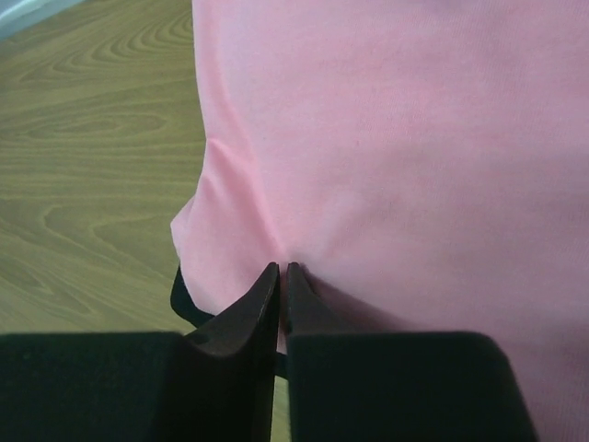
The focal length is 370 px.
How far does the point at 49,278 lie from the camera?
14.71 inches

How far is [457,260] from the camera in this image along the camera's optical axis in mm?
110

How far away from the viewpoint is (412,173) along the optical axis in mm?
116

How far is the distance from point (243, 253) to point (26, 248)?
387 millimetres

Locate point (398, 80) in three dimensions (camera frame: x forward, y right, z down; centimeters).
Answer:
(11.7, 3.3, -4.6)

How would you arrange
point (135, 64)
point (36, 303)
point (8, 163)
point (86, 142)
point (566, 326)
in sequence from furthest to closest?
point (8, 163) → point (36, 303) → point (86, 142) → point (135, 64) → point (566, 326)

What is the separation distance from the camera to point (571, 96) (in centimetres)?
9.3

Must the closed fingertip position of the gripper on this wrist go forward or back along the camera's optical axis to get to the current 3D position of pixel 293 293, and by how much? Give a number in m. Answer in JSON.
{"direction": "back", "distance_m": 0.039}

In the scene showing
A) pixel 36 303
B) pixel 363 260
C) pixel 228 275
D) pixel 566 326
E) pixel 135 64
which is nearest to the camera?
pixel 566 326

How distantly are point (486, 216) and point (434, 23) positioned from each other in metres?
0.060

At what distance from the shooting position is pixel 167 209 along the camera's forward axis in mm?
272

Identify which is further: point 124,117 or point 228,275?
point 124,117

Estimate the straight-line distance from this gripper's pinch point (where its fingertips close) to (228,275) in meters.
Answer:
0.026

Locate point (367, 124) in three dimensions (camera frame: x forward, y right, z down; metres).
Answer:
(0.124, 0.024, -0.034)

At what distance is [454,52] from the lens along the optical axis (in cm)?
10.6

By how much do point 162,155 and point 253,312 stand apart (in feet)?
0.729

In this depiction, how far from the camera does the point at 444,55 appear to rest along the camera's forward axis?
0.354 feet

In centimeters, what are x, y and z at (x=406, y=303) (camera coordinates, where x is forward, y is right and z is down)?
(12.0, 3.6, 2.6)

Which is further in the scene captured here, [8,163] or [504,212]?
[8,163]

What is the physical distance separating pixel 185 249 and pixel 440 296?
114mm

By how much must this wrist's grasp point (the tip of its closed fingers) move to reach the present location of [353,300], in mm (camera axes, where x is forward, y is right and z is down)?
(-18, 26, 8)

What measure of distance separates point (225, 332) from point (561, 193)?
9.2 cm

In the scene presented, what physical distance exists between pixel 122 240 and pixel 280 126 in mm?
216

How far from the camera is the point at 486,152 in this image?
0.103m

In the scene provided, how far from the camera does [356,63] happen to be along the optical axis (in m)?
0.124

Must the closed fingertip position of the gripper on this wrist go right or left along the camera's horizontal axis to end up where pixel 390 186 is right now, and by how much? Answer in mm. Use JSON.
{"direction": "right", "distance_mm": 36}

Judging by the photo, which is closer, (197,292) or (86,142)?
(197,292)
